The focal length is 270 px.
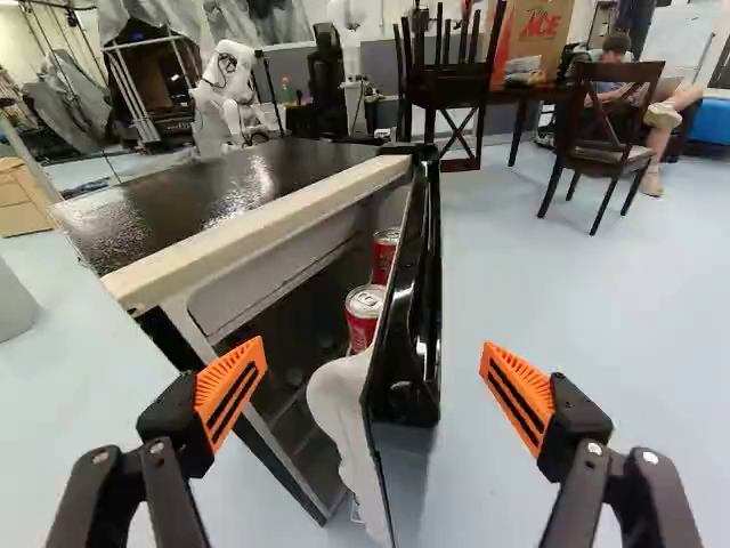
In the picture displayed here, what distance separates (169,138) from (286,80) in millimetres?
3100

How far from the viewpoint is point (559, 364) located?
40.22 inches

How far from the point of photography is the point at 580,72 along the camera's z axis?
1475mm

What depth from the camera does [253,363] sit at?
161 mm

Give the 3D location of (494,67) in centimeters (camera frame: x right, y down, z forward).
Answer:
(87.4, -164.2, 200.4)

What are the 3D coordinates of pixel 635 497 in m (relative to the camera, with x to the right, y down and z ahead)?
(0.093, 0.076, 0.094)

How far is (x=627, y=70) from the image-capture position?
1273 mm

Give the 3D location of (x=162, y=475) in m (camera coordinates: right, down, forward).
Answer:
(-0.074, 0.065, 0.091)

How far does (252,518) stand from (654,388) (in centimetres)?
133.8

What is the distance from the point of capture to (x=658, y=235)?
168.6 centimetres

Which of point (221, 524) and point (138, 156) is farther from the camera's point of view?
point (138, 156)

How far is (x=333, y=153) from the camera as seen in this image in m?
0.499

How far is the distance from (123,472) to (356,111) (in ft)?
6.871

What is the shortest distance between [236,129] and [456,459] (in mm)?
2577

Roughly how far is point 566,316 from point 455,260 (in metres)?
0.618

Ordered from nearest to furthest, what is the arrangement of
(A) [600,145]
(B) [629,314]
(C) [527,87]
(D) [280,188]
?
(D) [280,188] < (B) [629,314] < (A) [600,145] < (C) [527,87]

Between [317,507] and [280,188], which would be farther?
[317,507]

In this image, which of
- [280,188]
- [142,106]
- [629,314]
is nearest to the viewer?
[280,188]

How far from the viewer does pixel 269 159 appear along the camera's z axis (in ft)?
1.644

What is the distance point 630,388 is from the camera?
930mm

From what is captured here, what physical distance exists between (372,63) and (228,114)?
6.402 feet

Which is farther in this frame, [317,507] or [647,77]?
[647,77]

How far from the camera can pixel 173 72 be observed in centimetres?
379.8
